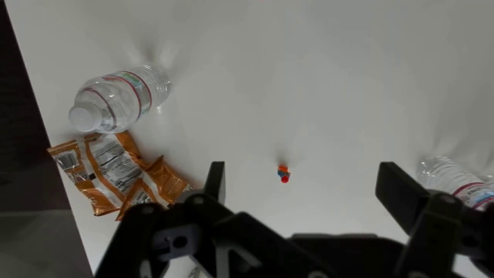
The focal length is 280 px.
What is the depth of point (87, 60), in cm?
44.4
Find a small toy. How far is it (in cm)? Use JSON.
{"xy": [283, 174], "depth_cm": 48.0}
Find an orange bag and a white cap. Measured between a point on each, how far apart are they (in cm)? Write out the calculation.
Orange bag: at (98, 159), depth ~ 47.2 cm
White cap: at (85, 113), depth ~ 26.9 cm
Gap in the image plane ~ 11.1 cm
Depth gap = 47.2 - 26.9 = 20.3 cm
Total distance = sqrt(gap in the image plane**2 + depth gap**2) = sqrt(11.1**2 + 20.3**2) = 23.1 cm
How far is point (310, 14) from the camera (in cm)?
40.9
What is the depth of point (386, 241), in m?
0.094
